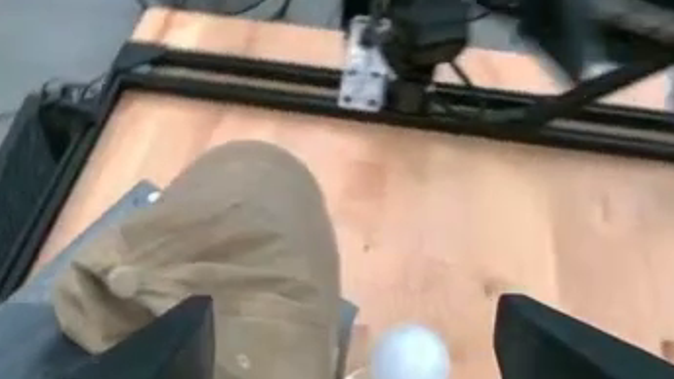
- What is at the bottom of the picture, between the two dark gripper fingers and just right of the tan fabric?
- It is a smooth, rounded white object.
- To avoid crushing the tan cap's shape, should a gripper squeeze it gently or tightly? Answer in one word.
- Gently
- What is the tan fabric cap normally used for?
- It is worn on the head, often to shade the face from the sun.
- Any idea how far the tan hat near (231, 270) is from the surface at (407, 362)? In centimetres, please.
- 16.2 cm
